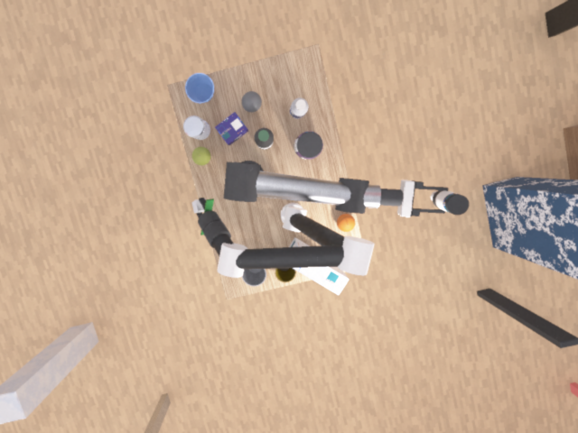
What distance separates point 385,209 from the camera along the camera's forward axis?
7.383 feet

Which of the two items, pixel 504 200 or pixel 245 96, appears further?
pixel 504 200

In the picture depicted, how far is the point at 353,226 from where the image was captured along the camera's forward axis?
1.263 meters

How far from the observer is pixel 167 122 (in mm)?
2105

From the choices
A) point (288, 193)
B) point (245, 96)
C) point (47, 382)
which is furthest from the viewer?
point (47, 382)

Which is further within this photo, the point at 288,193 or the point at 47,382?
the point at 47,382

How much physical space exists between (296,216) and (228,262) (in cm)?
32.5

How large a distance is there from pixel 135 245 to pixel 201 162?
4.088 ft

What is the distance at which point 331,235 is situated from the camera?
900 mm

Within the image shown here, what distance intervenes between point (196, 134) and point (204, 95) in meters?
0.183

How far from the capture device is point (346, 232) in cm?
131.4

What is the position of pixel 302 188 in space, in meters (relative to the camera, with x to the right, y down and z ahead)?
(0.032, -0.069, 0.919)

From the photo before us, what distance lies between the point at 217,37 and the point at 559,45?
6.277ft

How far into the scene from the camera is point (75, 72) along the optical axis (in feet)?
6.678

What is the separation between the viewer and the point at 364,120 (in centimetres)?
216.8

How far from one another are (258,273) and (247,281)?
0.086 m

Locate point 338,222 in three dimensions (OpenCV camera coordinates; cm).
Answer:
(16.6, 2.0, 126.5)

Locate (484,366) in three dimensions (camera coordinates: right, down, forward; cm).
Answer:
(123.5, 95.3, 243.2)

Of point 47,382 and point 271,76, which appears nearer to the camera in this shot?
point 271,76

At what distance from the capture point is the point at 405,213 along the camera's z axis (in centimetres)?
100.5

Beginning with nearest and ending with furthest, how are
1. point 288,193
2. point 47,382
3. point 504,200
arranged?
point 288,193
point 47,382
point 504,200

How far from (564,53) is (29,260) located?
132.45 inches

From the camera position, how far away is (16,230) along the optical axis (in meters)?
2.144
